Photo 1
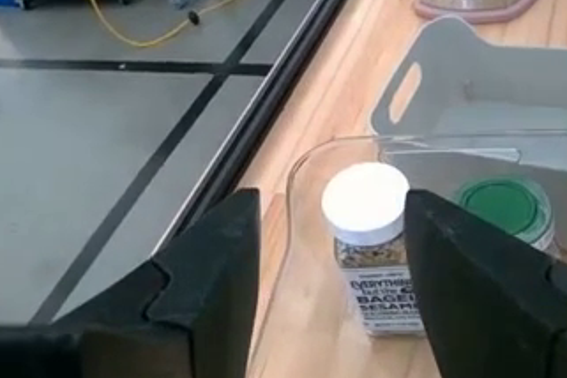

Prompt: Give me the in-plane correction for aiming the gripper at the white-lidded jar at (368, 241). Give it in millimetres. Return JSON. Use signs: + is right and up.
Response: {"right_mm": 30, "up_mm": -95}

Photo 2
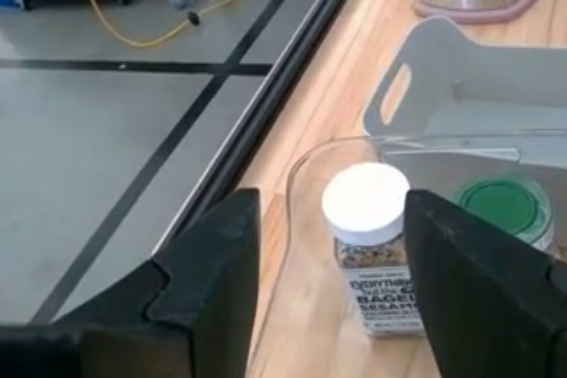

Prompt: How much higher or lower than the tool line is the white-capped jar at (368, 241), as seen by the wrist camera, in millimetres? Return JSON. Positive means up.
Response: {"up_mm": -95}

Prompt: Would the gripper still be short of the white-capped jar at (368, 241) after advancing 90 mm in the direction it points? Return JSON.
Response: {"answer": true}

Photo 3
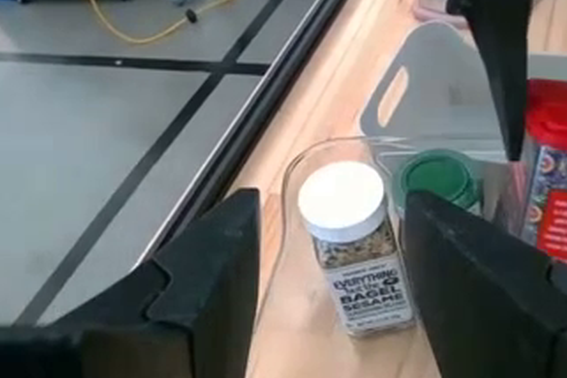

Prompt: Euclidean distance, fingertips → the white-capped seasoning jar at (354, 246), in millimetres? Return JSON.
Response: {"answer_mm": 187}

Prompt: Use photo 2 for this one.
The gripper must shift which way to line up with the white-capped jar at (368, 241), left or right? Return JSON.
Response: {"answer": "right"}

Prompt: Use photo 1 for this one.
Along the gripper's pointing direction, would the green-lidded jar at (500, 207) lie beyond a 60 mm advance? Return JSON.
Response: {"answer": true}

